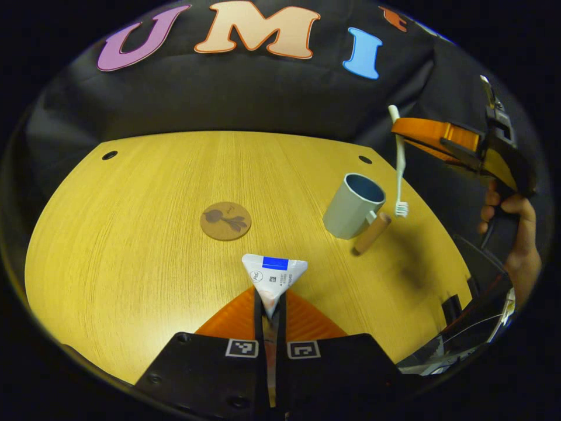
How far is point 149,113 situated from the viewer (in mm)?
397

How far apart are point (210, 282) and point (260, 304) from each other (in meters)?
0.130

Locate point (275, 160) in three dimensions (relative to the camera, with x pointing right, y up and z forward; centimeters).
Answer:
(-1.2, 14.7, 47.0)

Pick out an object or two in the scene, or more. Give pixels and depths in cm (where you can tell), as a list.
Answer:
- cup [353,204]: 25.1 cm
- toothbrush [398,166]

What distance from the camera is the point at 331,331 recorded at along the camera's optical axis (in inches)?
3.15

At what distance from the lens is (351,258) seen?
27.5cm

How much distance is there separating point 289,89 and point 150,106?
1.445 ft

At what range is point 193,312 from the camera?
6.84 inches

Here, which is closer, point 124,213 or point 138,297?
point 138,297

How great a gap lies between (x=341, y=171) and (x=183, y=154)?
1.414ft

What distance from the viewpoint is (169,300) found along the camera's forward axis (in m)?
0.176

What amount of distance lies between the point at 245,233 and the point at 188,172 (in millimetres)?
221

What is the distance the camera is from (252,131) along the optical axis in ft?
1.904

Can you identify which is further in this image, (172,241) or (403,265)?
(403,265)

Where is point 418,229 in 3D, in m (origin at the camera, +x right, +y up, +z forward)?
(0.338, -0.050, 0.366)

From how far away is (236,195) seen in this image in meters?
0.347

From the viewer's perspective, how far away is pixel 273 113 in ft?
1.772

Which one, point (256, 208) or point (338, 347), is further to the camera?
point (256, 208)
